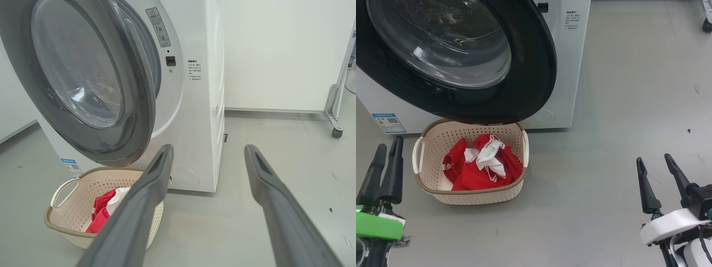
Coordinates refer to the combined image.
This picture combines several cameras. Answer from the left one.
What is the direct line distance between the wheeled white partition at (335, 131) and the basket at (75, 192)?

Roughly 1116 mm.

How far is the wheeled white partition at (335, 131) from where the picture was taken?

Looks like 808 mm.

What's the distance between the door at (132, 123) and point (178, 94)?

That's roughly 154 mm.

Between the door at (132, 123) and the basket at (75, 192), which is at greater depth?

It's the basket.

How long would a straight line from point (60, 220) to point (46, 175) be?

I'd say 461 mm.

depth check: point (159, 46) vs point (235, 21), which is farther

Point (235, 21), by depth.

